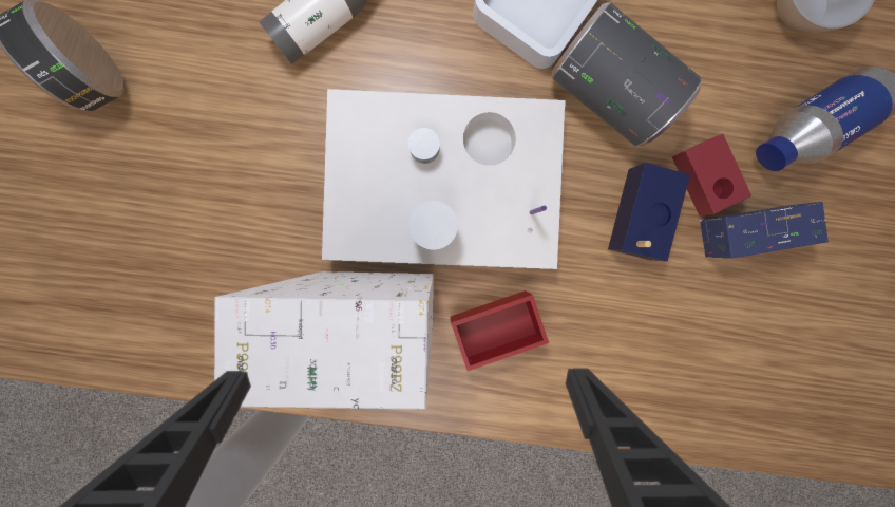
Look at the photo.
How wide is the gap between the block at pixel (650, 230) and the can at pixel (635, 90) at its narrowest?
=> 1.6 cm
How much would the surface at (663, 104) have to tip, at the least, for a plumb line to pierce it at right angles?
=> 25°
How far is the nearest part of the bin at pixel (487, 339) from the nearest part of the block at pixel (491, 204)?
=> 2.4 cm
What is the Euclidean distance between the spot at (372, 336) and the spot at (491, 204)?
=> 20.1 cm
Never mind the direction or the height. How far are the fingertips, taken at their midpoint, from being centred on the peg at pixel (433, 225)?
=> 5.4 cm
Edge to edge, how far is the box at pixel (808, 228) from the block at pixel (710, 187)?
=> 0.4 cm
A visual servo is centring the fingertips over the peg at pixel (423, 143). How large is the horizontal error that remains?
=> 12.6 cm
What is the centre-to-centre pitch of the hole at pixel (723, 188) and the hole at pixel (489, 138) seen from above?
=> 22.9 cm
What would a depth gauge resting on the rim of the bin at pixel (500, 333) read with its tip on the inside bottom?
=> 3.0 cm
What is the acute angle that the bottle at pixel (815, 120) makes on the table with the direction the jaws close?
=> 32°
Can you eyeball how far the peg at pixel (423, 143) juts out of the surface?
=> 1.9 cm
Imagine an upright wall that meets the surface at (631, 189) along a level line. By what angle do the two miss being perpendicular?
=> 90°
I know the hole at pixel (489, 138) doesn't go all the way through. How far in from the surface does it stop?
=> 2.3 cm
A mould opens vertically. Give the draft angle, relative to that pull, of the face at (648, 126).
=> 34°
